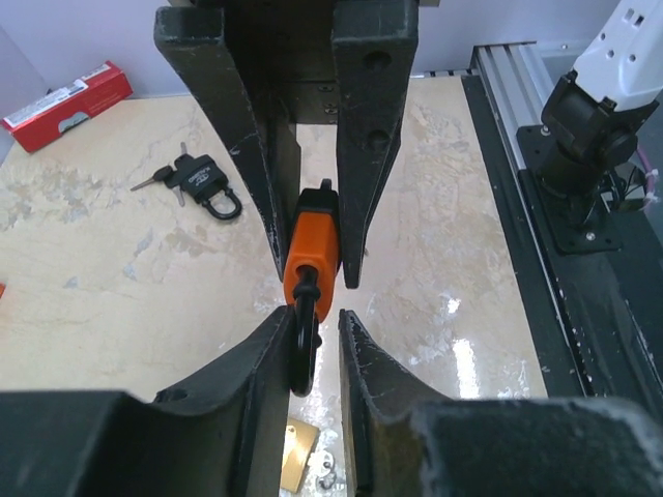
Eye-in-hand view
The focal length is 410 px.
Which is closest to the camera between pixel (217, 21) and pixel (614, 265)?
Pixel (217, 21).
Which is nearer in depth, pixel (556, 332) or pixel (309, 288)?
Pixel (309, 288).
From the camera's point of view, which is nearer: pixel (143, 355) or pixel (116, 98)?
Pixel (143, 355).
